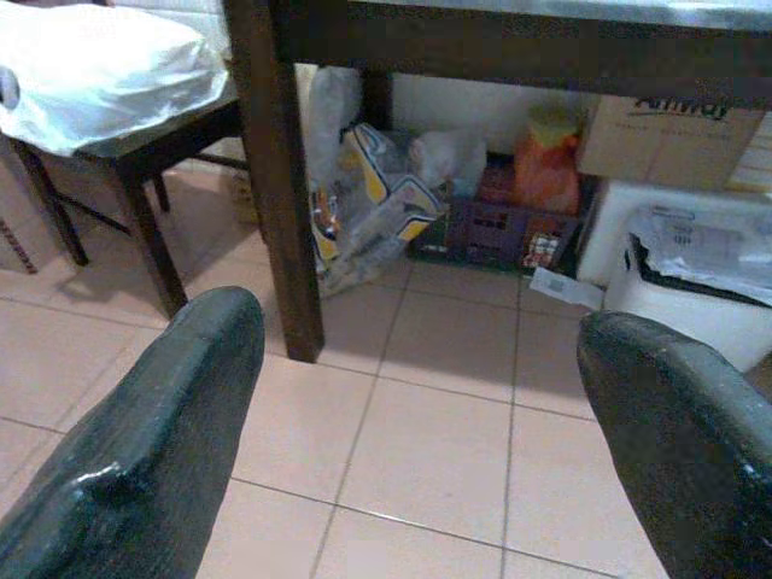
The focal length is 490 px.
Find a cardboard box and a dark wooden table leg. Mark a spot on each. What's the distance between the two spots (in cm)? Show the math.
Cardboard box: pixel (677, 133), depth ≈ 96.7 cm
Dark wooden table leg: pixel (274, 180), depth ≈ 74.0 cm
Difference in the image plane ≈ 75.4 cm
Depth difference = 96.7 - 74.0 = 22.7 cm
Distance = sqrt(difference in the image plane^2 + depth difference^2) = sqrt(75.4^2 + 22.7^2) = 78.7 cm
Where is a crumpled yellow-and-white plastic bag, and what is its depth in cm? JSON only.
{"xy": [363, 198], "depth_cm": 105.4}
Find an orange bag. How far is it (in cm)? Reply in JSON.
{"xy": [550, 170], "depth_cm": 110.1}
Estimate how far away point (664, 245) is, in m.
0.924
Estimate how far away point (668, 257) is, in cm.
89.8
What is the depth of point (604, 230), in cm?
110.7
